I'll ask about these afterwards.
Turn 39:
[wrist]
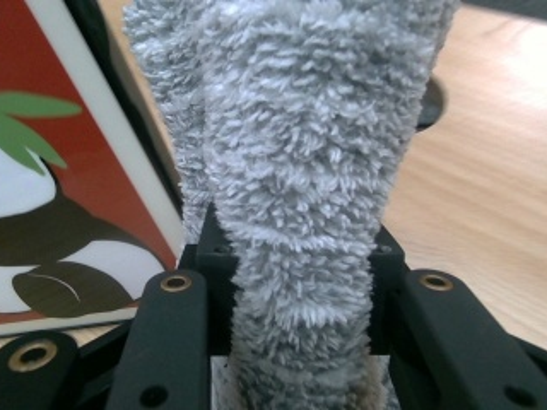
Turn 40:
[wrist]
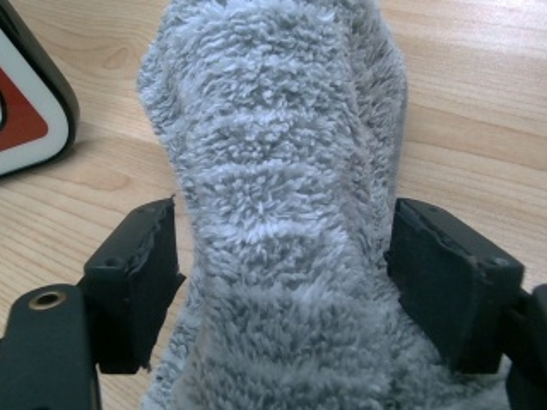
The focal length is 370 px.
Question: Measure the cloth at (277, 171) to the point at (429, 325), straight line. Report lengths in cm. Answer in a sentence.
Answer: The actual distance between the cloth at (277, 171) and the point at (429, 325) is close to 4.7cm.

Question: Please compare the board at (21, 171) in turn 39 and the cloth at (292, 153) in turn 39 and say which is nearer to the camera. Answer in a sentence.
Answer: Of the board at (21, 171) in turn 39 and the cloth at (292, 153) in turn 39, nearest the camera position is the cloth.

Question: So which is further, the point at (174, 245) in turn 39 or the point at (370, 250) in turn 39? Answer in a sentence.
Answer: Between the point at (174, 245) in turn 39 and the point at (370, 250) in turn 39, the greater distance from the camera belongs to the point at (174, 245) in turn 39.

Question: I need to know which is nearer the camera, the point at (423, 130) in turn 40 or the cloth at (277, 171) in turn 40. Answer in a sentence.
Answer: The nearer to the camera, of the point at (423, 130) in turn 40 and the cloth at (277, 171) in turn 40, is the cloth at (277, 171) in turn 40.

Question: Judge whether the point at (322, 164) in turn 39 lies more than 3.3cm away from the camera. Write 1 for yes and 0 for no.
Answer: 1

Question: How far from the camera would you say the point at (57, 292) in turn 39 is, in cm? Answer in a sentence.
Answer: The estimated depth of the point at (57, 292) in turn 39 from the camera is 17.0cm.

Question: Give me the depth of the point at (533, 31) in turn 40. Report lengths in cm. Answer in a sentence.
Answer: In camera coordinates, the point at (533, 31) in turn 40 has a depth of 14.9cm.

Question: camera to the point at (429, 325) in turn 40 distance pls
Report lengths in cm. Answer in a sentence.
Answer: Looking through the camera, the point at (429, 325) in turn 40 is about 8.1cm away.

